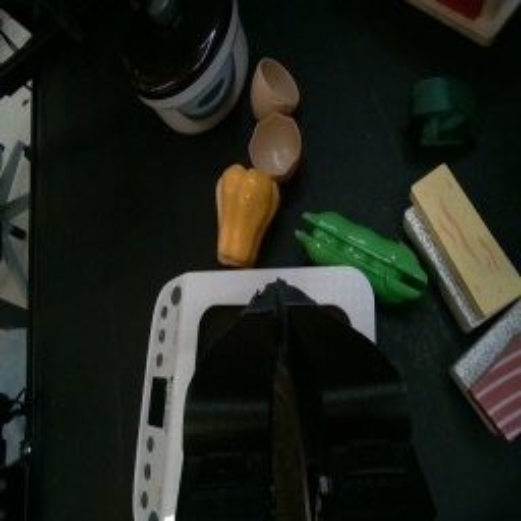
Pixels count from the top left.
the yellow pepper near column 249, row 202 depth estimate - 23.9cm.
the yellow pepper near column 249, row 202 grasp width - 4.1cm.
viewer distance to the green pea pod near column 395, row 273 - 21.0cm.
